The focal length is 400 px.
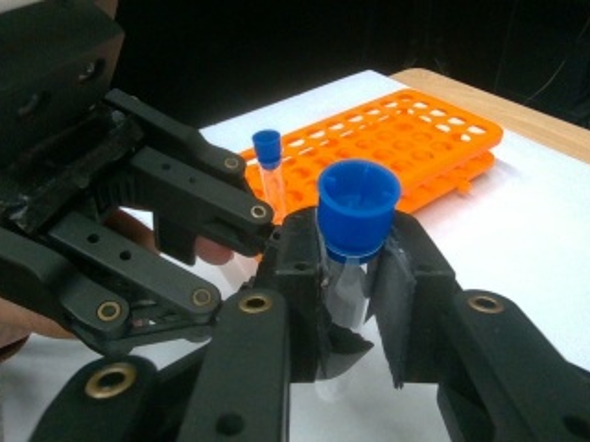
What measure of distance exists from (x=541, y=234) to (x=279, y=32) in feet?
3.339

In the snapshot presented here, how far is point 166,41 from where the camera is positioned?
926 millimetres

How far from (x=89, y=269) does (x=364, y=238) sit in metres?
0.076

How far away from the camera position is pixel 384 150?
13.21 inches

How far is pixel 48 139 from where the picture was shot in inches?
4.46

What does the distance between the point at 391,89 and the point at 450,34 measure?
108.9cm

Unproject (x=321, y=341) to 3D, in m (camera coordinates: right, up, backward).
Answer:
(0.006, -0.025, -0.083)

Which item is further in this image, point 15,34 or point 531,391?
point 15,34

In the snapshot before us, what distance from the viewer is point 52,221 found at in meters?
0.112

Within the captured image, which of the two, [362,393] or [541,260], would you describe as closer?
[362,393]

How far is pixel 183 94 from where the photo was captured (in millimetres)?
1010

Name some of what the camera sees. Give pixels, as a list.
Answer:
- blue cap (358,207)

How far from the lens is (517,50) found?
1.313 meters

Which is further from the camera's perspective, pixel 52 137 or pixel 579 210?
pixel 579 210

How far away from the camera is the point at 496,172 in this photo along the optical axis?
374mm

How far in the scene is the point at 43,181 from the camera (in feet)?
0.360

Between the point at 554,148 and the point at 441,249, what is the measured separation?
225 millimetres

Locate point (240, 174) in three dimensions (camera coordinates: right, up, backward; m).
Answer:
(-0.019, 0.016, -0.140)
